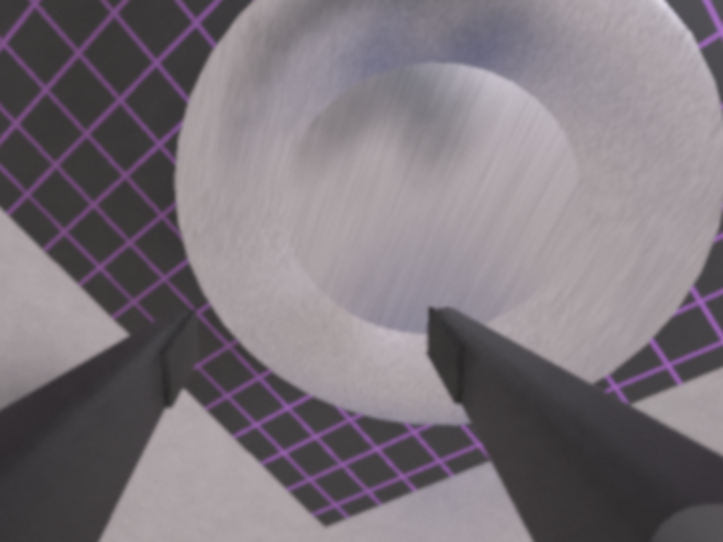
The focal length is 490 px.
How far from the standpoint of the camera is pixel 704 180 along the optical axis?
0.761ft

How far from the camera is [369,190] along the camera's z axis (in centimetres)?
25.9

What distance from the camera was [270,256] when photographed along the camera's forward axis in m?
0.277

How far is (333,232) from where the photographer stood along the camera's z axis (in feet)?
0.892

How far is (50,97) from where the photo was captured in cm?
25.1

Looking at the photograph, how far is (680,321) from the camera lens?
0.286 metres

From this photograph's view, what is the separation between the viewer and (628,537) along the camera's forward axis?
7.0 cm

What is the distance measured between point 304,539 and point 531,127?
2.014m

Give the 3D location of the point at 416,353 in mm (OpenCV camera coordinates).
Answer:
(32, 48, 301)

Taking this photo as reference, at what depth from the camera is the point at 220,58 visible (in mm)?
219

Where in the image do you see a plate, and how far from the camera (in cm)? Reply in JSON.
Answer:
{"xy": [448, 161], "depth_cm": 24.9}

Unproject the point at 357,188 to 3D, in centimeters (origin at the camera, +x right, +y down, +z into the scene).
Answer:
(-0.3, -4.4, 25.9)
